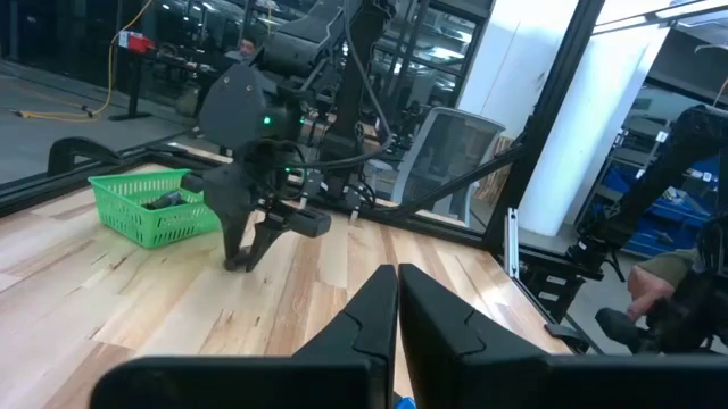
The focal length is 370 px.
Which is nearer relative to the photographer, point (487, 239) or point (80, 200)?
point (80, 200)

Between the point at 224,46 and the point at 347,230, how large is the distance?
11.558ft

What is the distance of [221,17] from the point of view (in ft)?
11.37

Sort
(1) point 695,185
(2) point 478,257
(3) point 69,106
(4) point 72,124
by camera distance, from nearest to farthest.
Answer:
1. (2) point 478,257
2. (4) point 72,124
3. (3) point 69,106
4. (1) point 695,185

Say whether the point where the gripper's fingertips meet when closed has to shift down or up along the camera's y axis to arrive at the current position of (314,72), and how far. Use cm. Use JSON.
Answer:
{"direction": "up", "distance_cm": 16.7}

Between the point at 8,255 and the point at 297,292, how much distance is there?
290 millimetres

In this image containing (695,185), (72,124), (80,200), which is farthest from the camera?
(695,185)

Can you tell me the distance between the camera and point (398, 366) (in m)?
0.38

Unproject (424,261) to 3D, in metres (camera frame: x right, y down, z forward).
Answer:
(0.103, 0.095, 0.653)

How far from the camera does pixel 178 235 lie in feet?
1.53

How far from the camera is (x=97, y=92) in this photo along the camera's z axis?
3833 millimetres

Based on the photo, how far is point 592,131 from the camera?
3.47m

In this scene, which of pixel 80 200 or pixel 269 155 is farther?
pixel 80 200

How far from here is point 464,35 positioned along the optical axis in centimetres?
347.9

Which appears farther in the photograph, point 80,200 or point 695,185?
point 695,185

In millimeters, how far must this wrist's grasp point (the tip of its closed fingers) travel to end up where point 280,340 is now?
292

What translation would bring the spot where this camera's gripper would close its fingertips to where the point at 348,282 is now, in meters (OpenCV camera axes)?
(-0.035, 0.083, 0.397)

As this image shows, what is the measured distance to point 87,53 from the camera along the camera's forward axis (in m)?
3.77

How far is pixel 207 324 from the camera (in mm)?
353

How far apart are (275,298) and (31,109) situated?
13.843 feet

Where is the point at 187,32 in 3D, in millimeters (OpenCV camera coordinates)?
(-1724, -1692, 3506)

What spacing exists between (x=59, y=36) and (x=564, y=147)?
519.5 centimetres

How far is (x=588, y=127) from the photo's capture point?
11.384 feet

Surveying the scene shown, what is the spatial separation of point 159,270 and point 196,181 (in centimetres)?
10.8

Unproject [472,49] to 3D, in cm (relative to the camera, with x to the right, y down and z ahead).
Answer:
(100.9, -151.1, 348.3)

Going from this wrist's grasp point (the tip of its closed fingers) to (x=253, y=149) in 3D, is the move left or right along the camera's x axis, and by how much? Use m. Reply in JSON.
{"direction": "left", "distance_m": 0.126}

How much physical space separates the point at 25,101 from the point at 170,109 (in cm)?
121.5
